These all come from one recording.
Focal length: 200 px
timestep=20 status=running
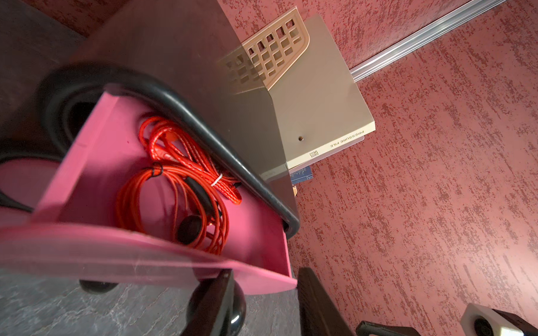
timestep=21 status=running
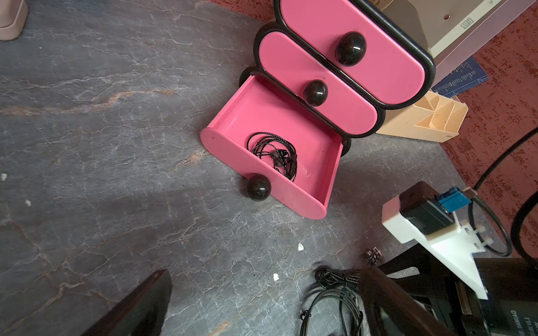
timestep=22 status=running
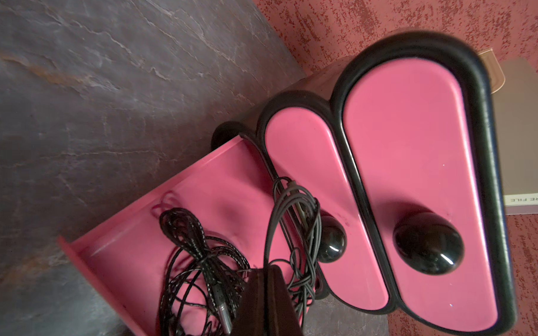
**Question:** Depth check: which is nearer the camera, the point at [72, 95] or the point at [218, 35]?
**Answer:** The point at [72, 95]

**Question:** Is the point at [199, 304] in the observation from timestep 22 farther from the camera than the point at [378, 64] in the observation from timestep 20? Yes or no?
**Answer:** No

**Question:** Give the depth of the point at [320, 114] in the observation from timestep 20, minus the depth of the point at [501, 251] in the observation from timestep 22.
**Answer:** 0.226 m

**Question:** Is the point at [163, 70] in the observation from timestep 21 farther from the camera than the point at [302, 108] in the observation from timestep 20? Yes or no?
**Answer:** No

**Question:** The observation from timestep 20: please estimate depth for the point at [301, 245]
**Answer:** 0.693 m

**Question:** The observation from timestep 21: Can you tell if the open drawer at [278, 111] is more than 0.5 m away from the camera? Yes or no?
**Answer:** No

